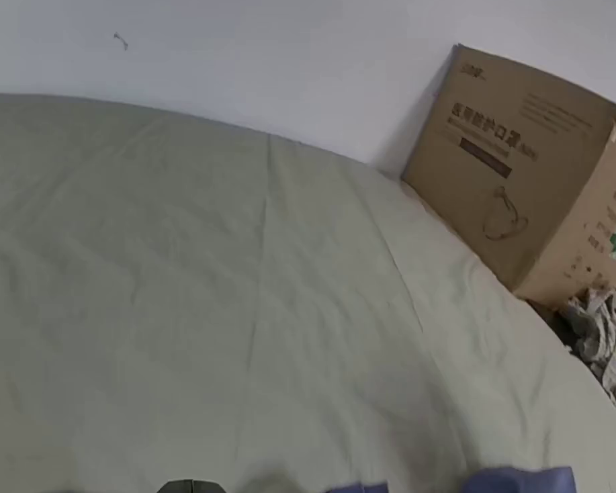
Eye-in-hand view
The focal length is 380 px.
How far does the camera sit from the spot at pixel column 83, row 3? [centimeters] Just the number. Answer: 74.3
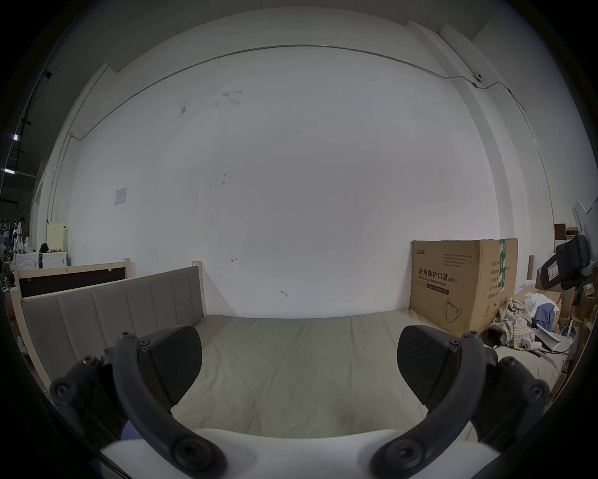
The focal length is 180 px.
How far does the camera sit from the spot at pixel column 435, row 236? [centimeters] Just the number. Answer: 110.2
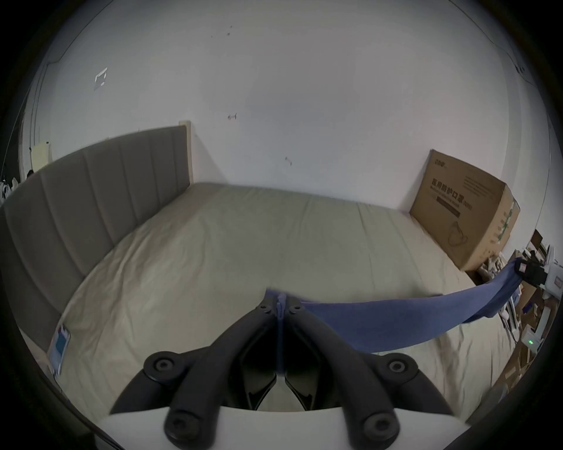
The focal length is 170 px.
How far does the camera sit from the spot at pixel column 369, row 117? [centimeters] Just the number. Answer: 68.8
